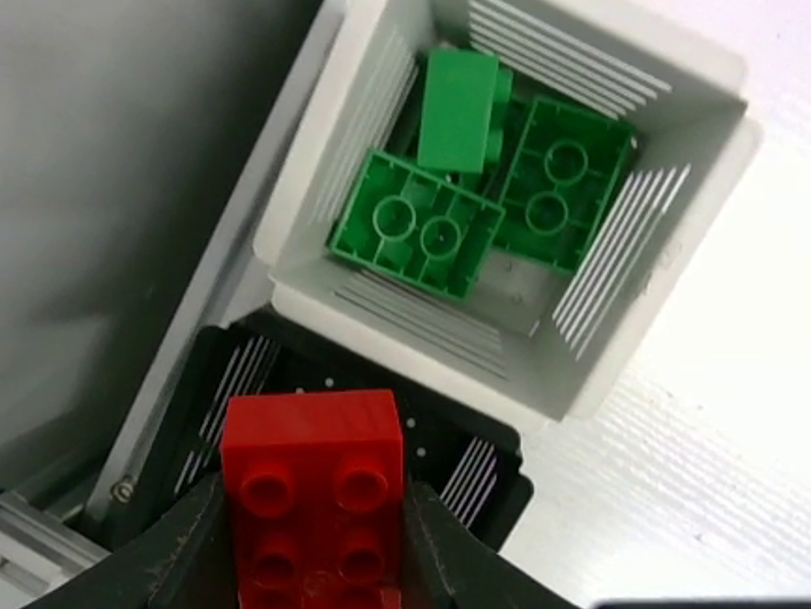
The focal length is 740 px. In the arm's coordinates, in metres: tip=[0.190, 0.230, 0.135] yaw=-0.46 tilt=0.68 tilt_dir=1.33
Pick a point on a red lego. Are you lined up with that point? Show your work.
Red lego: at (311, 460)
Spot straight below the gripper: (320, 495)
Error right in the image ≈ 0.002 m
Error up in the image ≈ 0.012 m
Image right, in the arm's axes = (cos(yaw), sin(yaw)) = (cos(-0.46), sin(-0.46)) = (0.896, -0.444)
Image up, in the arm's axes = (-sin(yaw), cos(yaw)) = (0.444, 0.896)
Move = error right × image right + error up × image up = 0.002 × (0.896, -0.444) + 0.012 × (0.444, 0.896) = (0.007, 0.010) m
New position = tip + move = (0.190, 0.230) + (0.007, 0.010) = (0.197, 0.240) m
Length of the move = √(0.007² + 0.010²) = 0.012 m
Lined up (within 0.02 m)? 0.012 < 0.02, so yes
